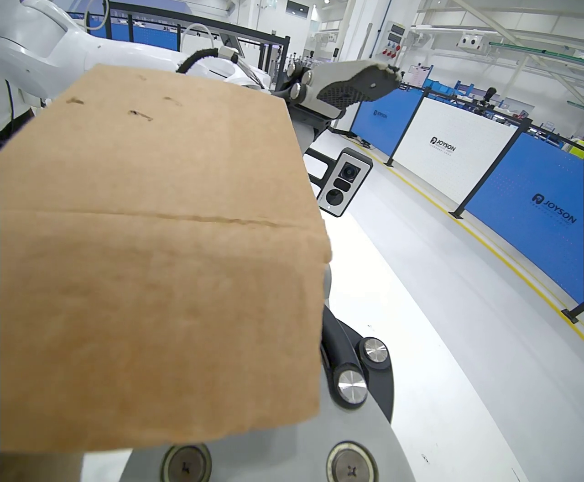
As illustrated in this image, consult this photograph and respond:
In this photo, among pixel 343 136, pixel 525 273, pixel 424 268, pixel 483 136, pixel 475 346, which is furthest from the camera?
pixel 343 136

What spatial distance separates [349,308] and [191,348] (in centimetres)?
38.8

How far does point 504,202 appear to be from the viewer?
82.60 inches

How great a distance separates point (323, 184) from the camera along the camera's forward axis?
243 mm

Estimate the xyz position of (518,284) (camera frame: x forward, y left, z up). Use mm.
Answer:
(1740, -1966, -374)

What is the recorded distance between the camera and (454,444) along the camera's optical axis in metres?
0.27

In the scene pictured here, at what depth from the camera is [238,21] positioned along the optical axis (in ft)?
14.09

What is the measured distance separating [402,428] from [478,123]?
3153 millimetres

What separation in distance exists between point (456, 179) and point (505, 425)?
2439 mm

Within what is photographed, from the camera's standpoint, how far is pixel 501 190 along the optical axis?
211.8 cm

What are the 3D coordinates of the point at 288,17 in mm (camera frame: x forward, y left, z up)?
(4167, -95, 4405)

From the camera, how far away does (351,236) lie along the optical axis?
57.3 centimetres

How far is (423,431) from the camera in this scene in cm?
27.5

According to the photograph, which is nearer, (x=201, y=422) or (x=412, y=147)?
(x=201, y=422)

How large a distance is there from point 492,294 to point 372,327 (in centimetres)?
184.5

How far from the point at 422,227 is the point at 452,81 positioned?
4.39 meters

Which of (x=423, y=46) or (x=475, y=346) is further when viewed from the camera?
(x=423, y=46)

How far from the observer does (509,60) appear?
139.12 inches

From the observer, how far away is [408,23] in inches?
111.11

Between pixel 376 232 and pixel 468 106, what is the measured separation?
2348mm

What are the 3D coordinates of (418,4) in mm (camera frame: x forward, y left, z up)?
(2649, -1795, 3128)

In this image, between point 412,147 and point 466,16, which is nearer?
point 412,147

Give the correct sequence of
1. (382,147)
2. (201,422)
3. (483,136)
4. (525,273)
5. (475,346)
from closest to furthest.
(201,422)
(475,346)
(525,273)
(483,136)
(382,147)
